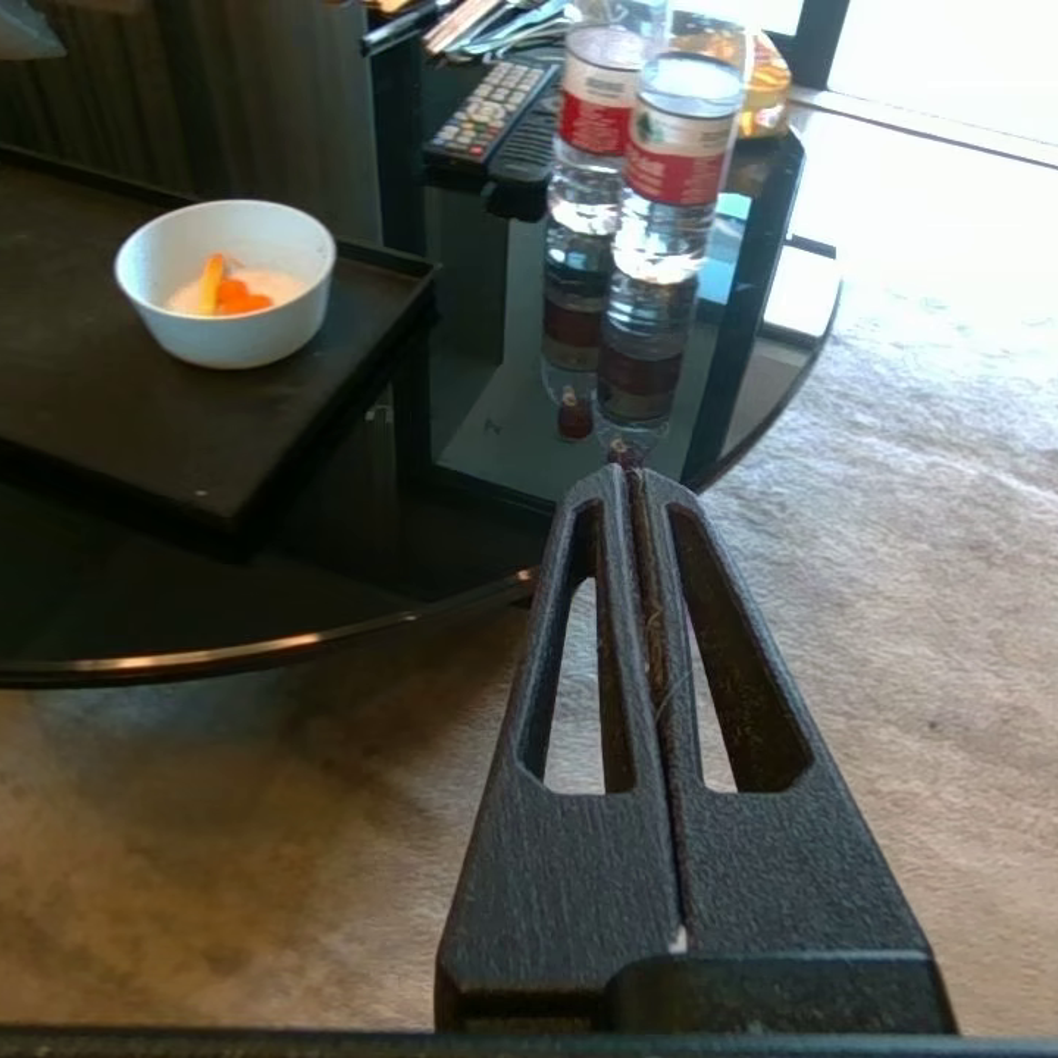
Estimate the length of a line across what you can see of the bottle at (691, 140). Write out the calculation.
Physical size: about 6.3 cm
Edges: (631, 129), (732, 148)
Size in the image = sqrt((732 - 631)^2 + (148 - 129)^2) = 103 px
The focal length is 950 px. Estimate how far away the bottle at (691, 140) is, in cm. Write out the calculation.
Depth = focal length * physical size / size in the image = 950 * 6.3 / 103 = 58.1 cm
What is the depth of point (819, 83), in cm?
187.3
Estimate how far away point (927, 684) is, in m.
0.975
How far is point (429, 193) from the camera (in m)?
0.705
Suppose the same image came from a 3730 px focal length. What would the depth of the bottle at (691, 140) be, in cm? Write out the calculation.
Depth = focal length * physical size / size in the image = 3730 * 6.3 / 103 = 228.1 cm
